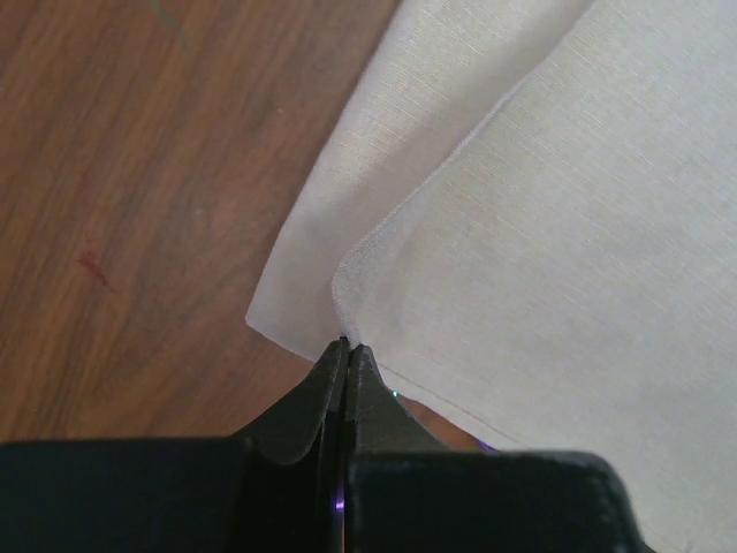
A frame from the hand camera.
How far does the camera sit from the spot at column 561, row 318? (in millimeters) 256
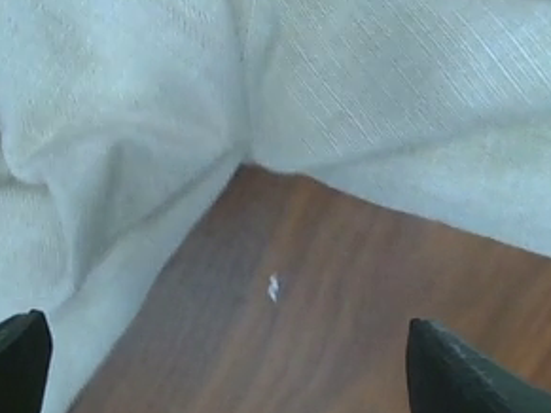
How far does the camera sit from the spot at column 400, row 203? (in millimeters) 222
